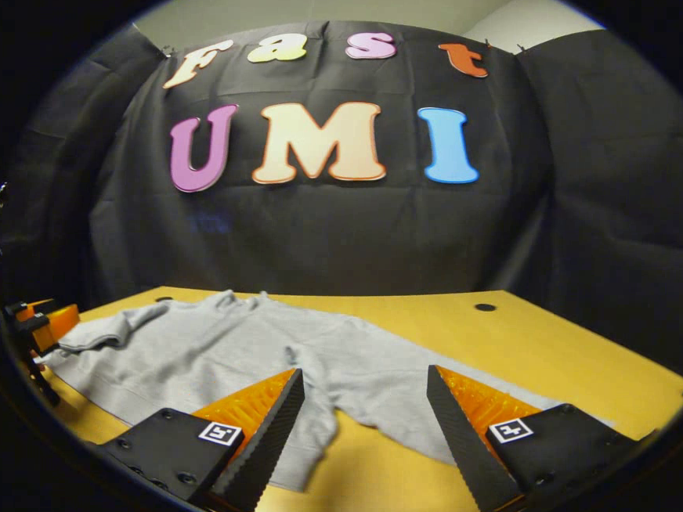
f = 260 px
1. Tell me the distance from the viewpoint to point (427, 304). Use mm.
Close to 610 mm.
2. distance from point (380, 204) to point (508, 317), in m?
approx 0.462 m
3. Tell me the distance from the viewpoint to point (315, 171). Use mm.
It's about 661 mm away.
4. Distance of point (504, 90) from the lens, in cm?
56.9 cm or so.
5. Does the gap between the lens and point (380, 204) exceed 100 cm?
Nope.
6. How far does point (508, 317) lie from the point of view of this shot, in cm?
The camera is 45.8 cm from point (508, 317).
